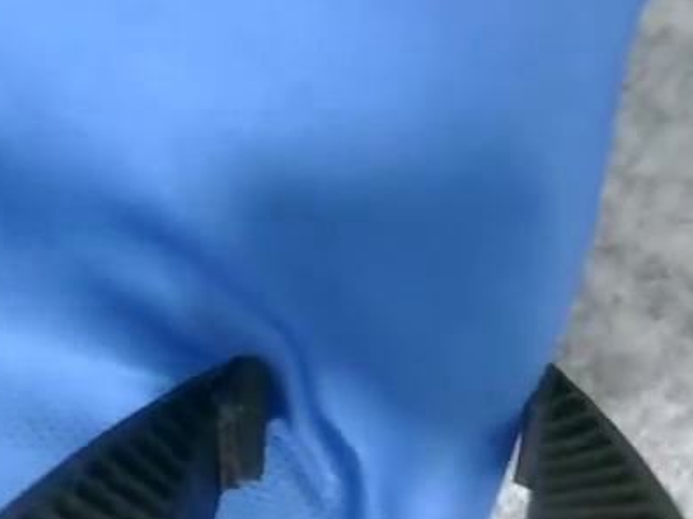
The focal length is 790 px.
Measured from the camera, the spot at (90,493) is 92 mm away.
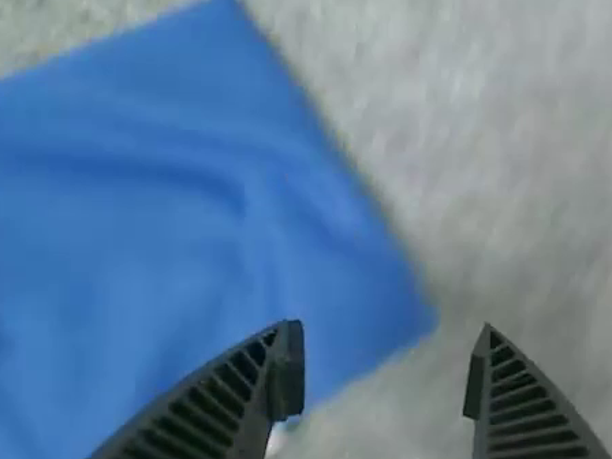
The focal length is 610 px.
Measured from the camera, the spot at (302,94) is 243 mm away.
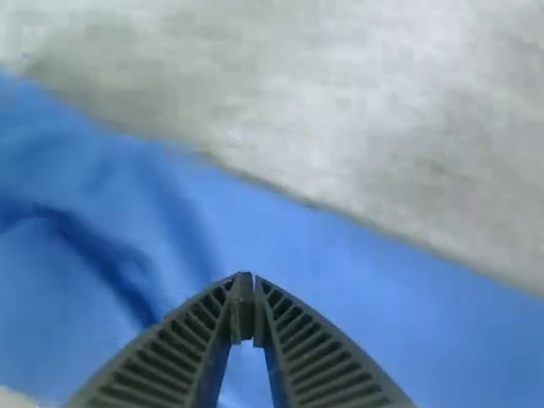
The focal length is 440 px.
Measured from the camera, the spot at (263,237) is 200 mm away.
